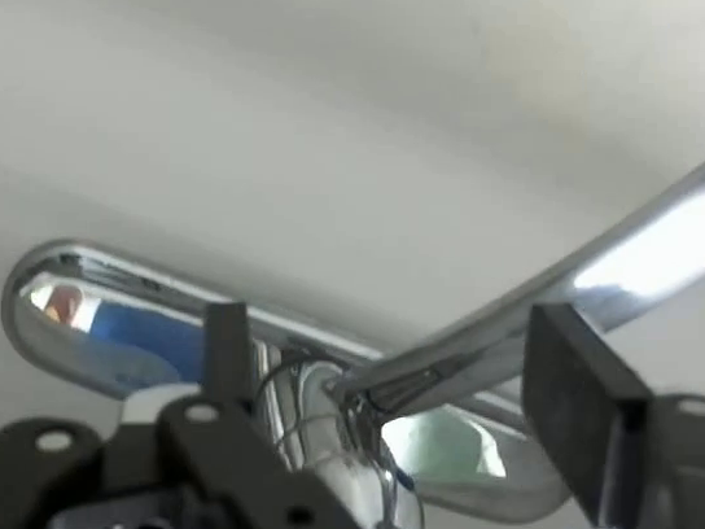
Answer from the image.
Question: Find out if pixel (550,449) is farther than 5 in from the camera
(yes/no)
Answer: Yes

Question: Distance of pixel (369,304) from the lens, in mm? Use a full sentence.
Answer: The distance from the camera to pixel (369,304) is 398 mm.

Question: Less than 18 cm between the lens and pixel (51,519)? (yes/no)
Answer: Yes

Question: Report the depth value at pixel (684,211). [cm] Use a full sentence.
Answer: Pixel (684,211) is at a depth of 26.9 cm.

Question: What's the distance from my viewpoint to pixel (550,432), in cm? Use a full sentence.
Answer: From the viewpoint of this photo, pixel (550,432) is 16.3 cm away.

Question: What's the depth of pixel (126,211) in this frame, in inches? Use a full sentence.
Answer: In camera coordinates, pixel (126,211) has a depth of 14.4 in.

